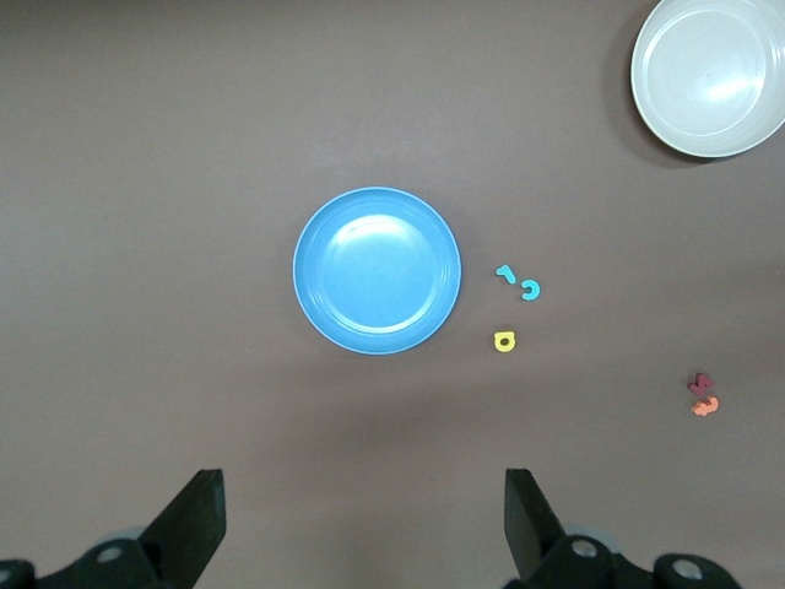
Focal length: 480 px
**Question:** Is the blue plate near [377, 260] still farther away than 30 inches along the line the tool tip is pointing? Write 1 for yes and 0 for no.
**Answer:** 0

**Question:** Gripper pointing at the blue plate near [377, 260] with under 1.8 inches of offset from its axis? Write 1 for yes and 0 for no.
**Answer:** 0

